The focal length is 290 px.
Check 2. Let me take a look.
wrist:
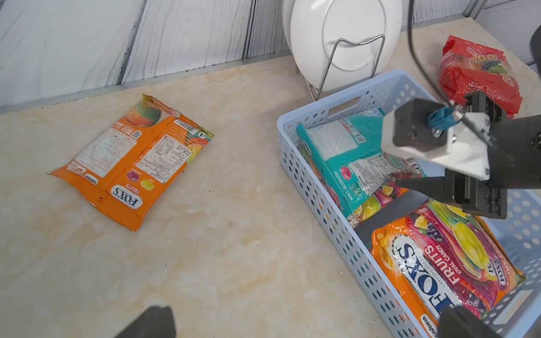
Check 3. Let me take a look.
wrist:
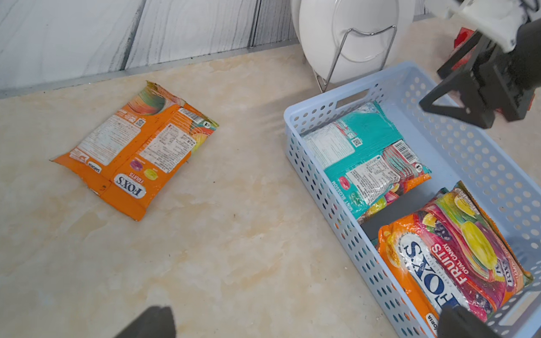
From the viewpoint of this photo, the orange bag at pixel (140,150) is 39.6 centimeters away.
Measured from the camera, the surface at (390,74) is 41.3 centimeters away.
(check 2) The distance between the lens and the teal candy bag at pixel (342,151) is 37.6 centimeters.
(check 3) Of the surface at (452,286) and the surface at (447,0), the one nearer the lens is the surface at (447,0).
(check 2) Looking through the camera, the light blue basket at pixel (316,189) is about 35.2 centimeters away.
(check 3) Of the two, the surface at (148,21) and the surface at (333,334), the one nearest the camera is the surface at (333,334).
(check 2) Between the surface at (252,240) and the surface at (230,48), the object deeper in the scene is the surface at (230,48).
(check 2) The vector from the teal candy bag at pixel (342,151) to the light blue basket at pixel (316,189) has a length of 6.5 centimeters.
